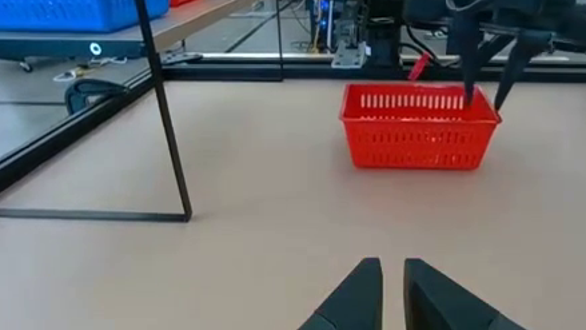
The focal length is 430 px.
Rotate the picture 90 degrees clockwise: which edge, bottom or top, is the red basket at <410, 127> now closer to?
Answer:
bottom
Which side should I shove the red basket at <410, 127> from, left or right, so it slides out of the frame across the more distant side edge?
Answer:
right
